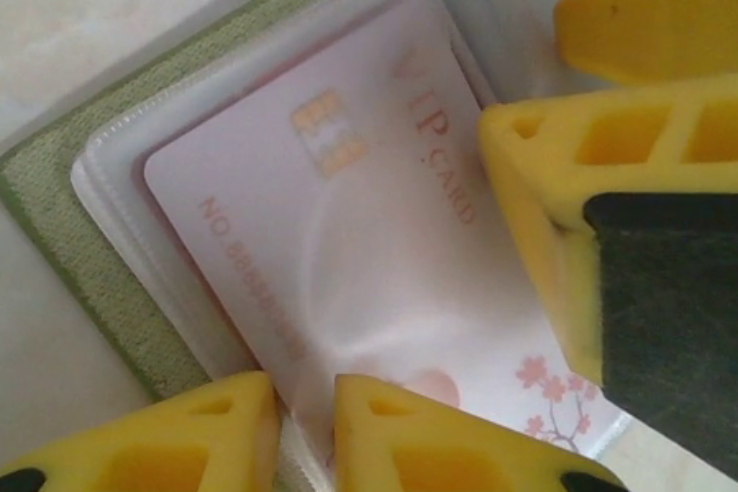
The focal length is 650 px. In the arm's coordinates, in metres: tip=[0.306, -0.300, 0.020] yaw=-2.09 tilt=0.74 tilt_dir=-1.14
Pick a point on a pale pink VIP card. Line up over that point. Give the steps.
Pale pink VIP card: pixel (340, 217)
Where the gripper would land: (300, 406)
Gap right in the image ≈ 0.005 m
Gap up in the image ≈ 0.027 m
Image right, in the arm's axes = (cos(yaw), sin(yaw)) = (cos(-2.09), sin(-2.09)) = (-0.496, -0.868)
Image up, in the arm's axes = (-sin(yaw), cos(yaw)) = (0.868, -0.496)
Move = gap right × image right + gap up × image up = 0.005 × (-0.496, -0.868) + 0.027 × (0.868, -0.496) = (0.021, -0.018) m
Target = tip + move = (0.306, -0.300) + (0.021, -0.018) = (0.327, -0.318) m
Distance to move = √(0.021² + (-0.018)²) = 0.028 m
Lined up before the move (within 0.02 m)? 0.028 ≥ 0.02, so no
